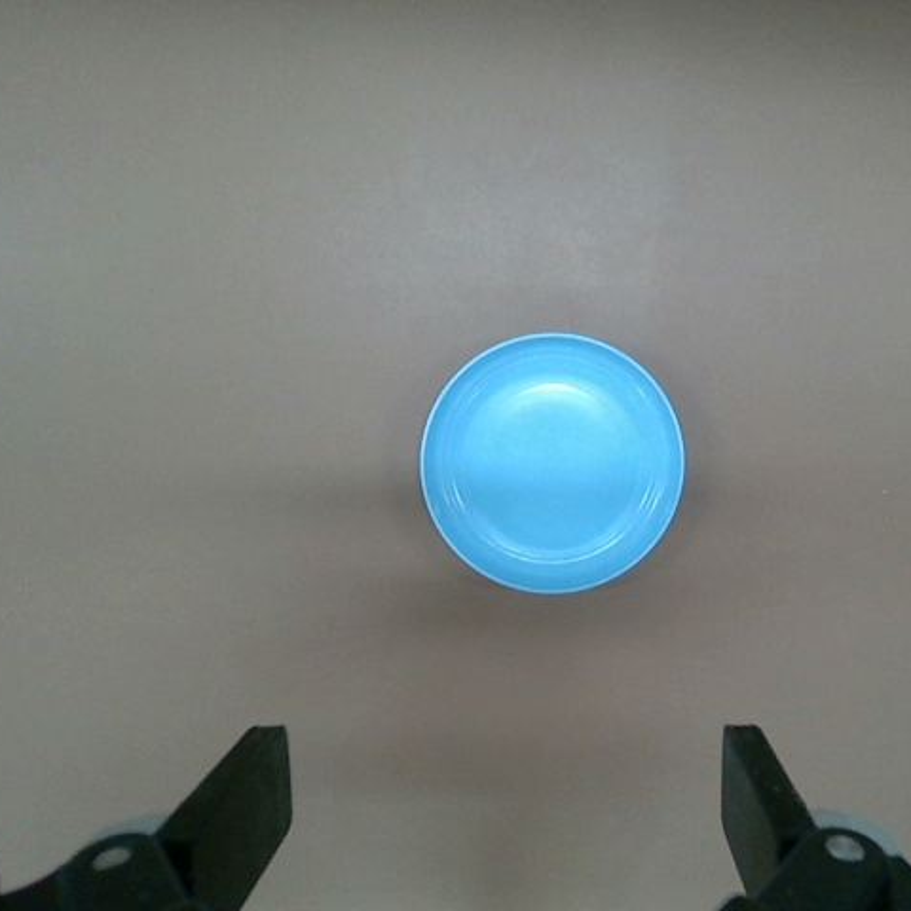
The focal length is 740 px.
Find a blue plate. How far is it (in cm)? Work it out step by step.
Location: (555, 441)
Edges: (422, 464), (684, 464)
Size in the image = 684 − 422 = 262 px
Actual size ≈ 19.6 cm
Depth = focal length × actual size / size in the image = 740 × 19.6 / 262 = 55.4 cm
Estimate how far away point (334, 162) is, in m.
0.53
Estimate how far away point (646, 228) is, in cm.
54.9
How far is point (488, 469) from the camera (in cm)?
56.8
